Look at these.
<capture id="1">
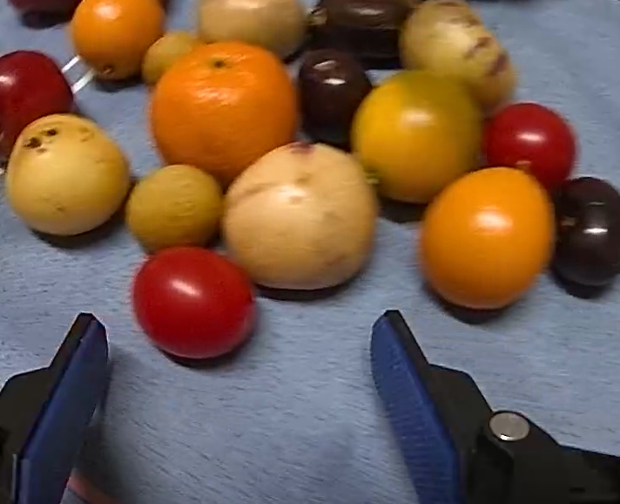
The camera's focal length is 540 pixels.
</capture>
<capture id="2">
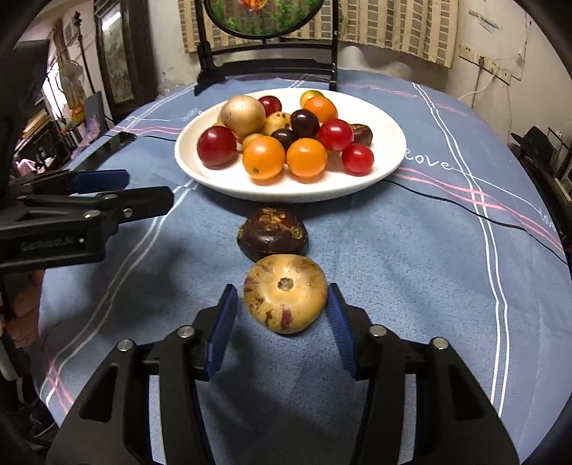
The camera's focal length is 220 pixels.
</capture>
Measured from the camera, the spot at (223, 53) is 416 mm away.
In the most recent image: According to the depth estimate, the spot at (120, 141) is 314 mm from the camera.
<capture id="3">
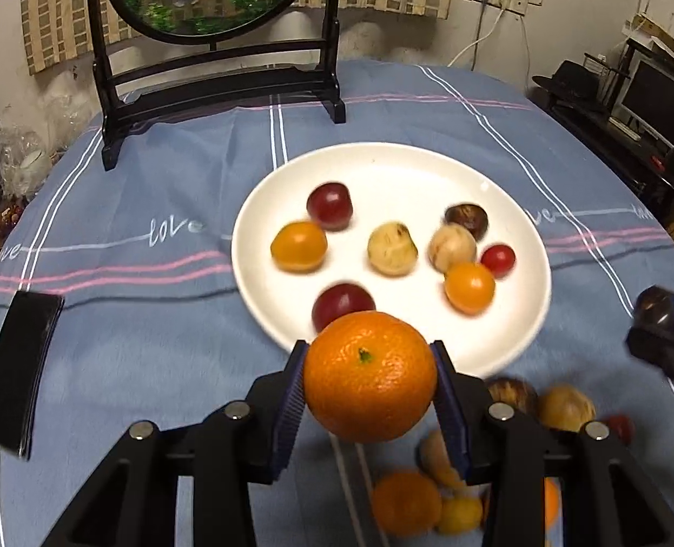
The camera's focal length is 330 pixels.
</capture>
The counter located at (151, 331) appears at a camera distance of 223 mm.
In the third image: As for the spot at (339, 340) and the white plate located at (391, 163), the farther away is the white plate located at (391, 163).
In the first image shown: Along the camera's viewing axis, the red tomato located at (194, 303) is 120 mm out.
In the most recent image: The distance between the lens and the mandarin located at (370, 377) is 92 mm.
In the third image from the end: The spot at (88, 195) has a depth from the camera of 137 mm.
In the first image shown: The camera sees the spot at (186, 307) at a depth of 120 mm.
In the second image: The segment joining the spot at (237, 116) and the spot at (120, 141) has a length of 308 mm.
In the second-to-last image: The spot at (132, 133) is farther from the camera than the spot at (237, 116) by 139 mm.
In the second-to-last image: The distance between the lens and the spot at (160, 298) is 136 mm.
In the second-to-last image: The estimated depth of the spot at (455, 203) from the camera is 169 mm.
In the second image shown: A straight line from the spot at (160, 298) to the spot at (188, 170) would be 106 mm long.
